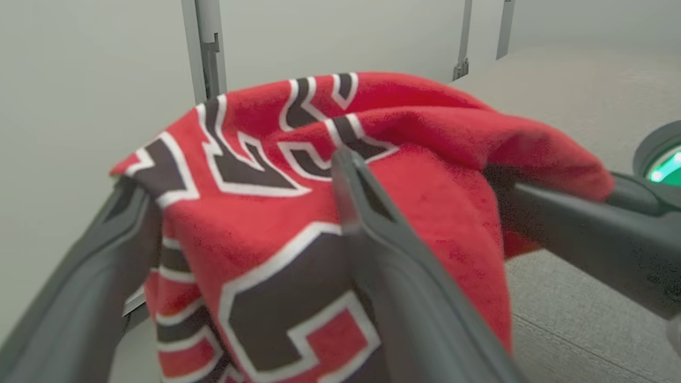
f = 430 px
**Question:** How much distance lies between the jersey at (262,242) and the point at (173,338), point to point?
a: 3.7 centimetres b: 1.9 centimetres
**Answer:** a

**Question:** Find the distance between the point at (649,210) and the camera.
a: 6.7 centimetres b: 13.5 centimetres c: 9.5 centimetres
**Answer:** b

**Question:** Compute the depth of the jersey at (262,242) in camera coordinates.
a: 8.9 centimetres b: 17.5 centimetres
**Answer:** a

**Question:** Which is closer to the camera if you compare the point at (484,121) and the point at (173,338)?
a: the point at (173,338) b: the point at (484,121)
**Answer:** a

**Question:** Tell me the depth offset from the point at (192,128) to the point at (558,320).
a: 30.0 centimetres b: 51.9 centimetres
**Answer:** a

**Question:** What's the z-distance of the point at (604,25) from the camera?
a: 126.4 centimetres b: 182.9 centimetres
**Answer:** a

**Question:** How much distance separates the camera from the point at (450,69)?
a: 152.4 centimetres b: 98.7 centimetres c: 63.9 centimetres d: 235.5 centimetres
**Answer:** a

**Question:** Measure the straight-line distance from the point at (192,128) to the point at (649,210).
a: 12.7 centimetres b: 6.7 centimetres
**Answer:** a

